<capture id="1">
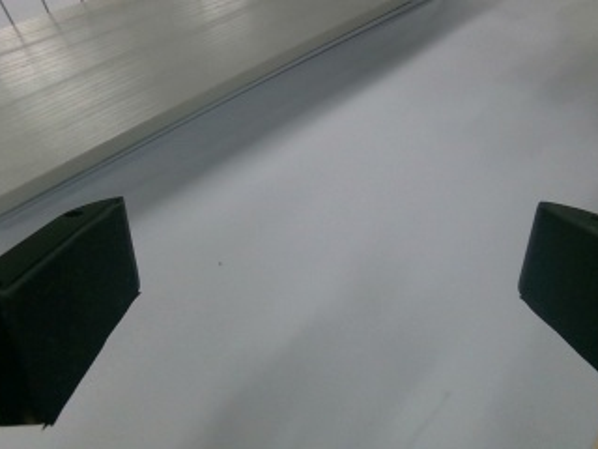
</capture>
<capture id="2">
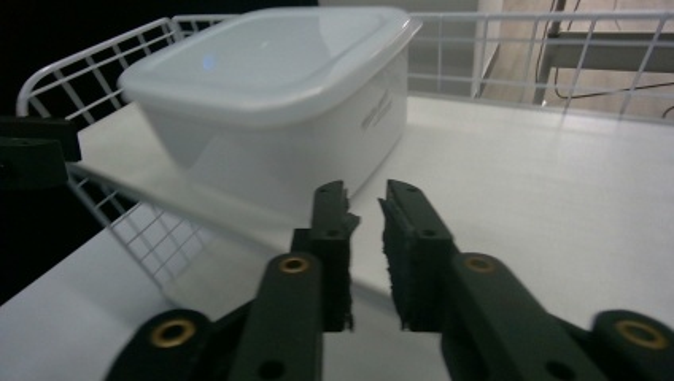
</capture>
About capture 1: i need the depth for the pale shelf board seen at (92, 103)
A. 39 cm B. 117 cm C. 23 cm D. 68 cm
C. 23 cm
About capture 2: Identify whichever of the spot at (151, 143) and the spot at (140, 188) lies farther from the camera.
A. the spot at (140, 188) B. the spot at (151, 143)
B. the spot at (151, 143)
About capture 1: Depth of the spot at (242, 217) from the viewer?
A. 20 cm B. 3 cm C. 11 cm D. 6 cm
A. 20 cm
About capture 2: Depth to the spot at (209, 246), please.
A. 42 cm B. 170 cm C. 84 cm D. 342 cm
A. 42 cm
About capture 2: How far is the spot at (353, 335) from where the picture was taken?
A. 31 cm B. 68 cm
A. 31 cm
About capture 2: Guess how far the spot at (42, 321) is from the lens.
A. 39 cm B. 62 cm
A. 39 cm
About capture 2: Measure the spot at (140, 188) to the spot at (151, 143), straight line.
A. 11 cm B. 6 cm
B. 6 cm
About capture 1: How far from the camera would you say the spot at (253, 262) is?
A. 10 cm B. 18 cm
B. 18 cm
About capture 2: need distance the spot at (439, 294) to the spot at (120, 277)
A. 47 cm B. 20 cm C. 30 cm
A. 47 cm
